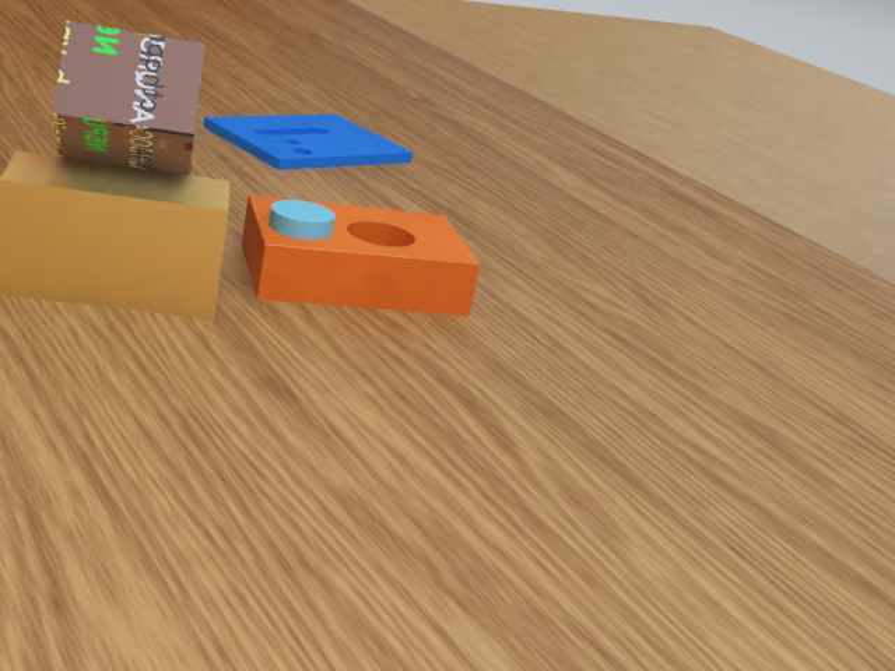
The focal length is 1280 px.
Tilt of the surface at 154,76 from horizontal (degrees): 50
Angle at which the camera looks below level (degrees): 23
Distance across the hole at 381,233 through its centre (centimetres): 3.8
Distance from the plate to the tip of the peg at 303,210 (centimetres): 1.0
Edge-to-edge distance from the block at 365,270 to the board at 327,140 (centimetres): 15.5
